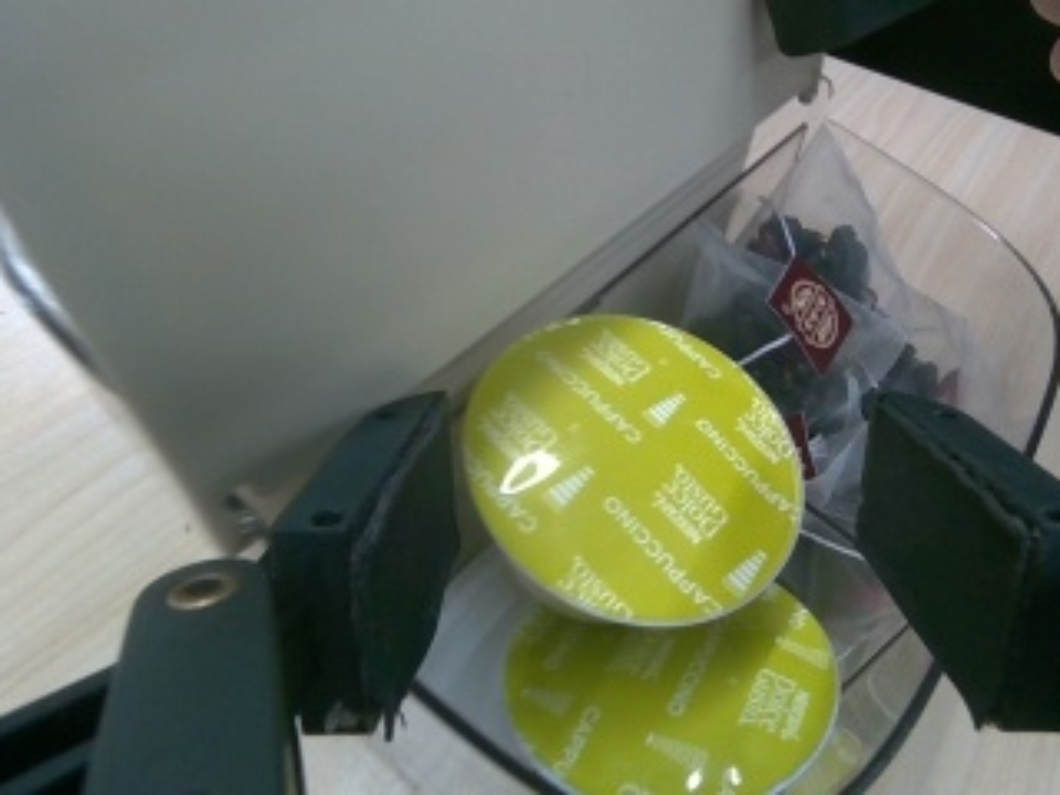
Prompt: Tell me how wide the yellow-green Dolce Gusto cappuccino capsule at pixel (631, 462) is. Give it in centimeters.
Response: Approximately 4.4 centimeters.

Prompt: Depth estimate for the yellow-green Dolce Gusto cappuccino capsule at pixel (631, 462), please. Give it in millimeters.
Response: Approximately 93 millimeters.

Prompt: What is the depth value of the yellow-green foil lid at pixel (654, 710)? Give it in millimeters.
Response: Approximately 107 millimeters.

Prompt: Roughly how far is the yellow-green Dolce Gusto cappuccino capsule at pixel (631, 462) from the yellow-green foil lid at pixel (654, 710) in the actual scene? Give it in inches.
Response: Approximately 1.6 inches.

